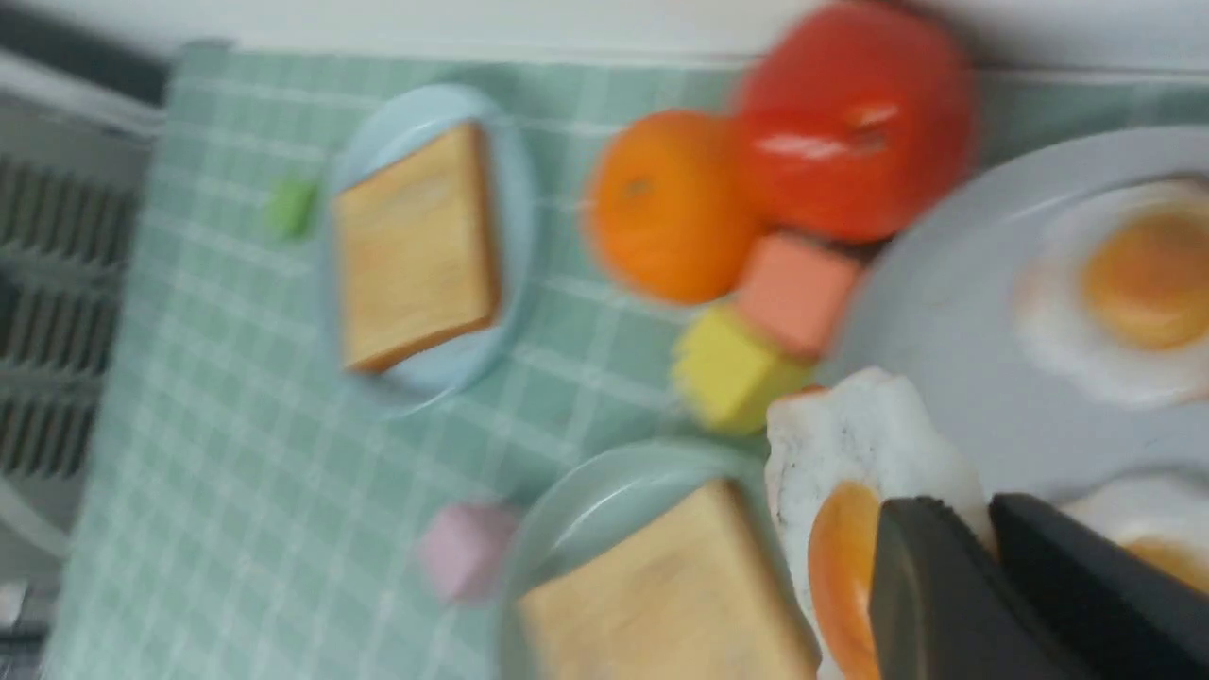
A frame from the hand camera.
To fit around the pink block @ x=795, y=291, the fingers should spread 1.5 in.
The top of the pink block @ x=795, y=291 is 1.4 in above the work surface.
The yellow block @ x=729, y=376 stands 1.4 in high.
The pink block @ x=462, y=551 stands 1.5 in high.
